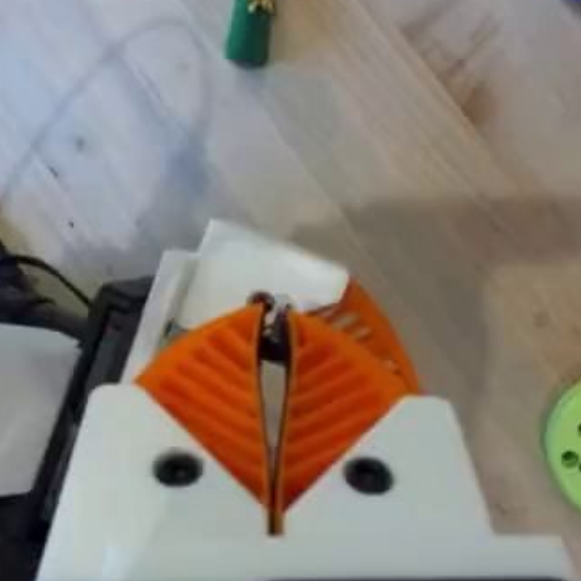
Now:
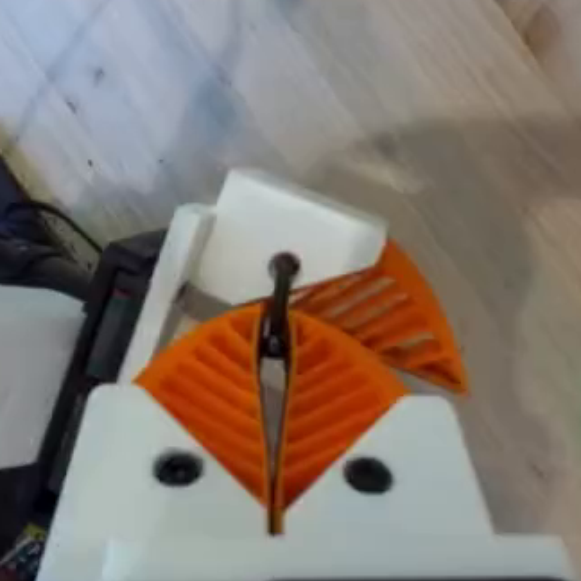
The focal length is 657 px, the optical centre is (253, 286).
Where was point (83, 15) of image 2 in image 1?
[67, 91]
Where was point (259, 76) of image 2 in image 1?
[230, 145]
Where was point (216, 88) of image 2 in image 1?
[191, 156]
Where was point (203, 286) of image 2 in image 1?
[187, 322]
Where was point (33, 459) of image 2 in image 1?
[29, 487]
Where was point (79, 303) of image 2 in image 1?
[74, 341]
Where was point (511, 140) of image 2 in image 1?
[460, 201]
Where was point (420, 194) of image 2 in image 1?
[380, 250]
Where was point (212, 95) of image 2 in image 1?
[187, 163]
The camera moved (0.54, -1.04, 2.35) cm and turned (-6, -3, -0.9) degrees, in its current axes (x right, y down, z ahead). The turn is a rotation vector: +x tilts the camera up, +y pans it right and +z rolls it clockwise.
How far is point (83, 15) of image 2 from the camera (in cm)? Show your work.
Same point in image 1: (67, 91)
Lens distortion: small
Without the rotation = (67, 91) rotated by (6, 3, 0.9) degrees = (101, 14)
Shift in x = 101 − 83 = 18 px
Pixels from centre = 101 − 253 = -152 px
Depth = (focal length × move right − pixels from centre × move ahead) / shift = (657 × 0.54 − (-152) × 2.35) / 18 = (354.78 − (-357.2)) / 18 = 711.98 / 18 = 39.6 cm
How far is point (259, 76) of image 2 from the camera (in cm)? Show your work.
Same point in image 1: (230, 145)
Lens distortion: small
Without the rotation = (230, 145) rotated by (6, 3, 0.9) degrees = (267, 71)
Shift in x = 267 − 259 = 8 px, too small to triangulate
Estimated depth ≈ 37.1 cm
